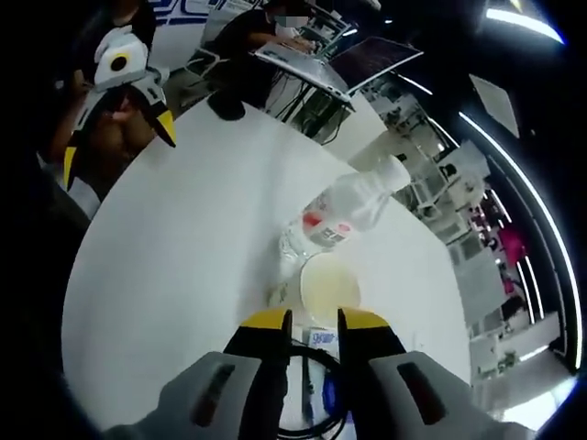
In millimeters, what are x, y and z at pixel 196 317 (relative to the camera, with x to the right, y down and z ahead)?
(-116, 93, 151)

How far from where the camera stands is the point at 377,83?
12.991 feet

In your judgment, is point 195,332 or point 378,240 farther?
point 378,240

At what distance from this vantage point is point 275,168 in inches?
13.17

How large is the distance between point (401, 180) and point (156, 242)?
0.25m

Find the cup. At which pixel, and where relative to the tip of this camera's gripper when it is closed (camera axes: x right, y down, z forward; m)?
[328, 284], offset (0.003, 0.001, 0.044)

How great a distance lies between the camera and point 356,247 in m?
0.36

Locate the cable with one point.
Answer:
(307, 408)

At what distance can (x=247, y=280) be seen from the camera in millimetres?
208

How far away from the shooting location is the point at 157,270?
14.6 centimetres

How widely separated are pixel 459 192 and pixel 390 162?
3099 mm

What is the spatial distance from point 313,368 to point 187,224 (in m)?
0.22

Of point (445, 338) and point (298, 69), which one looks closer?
point (298, 69)

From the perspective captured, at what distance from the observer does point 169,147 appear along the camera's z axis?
0.697ft

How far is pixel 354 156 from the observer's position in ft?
6.46

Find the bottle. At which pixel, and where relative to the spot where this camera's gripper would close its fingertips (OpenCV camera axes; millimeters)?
[345,214], offset (18, -64, 51)

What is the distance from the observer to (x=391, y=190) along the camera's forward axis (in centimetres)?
16.6

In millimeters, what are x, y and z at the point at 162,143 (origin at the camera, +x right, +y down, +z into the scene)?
(-225, -119, 207)

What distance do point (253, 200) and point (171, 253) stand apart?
0.14 m
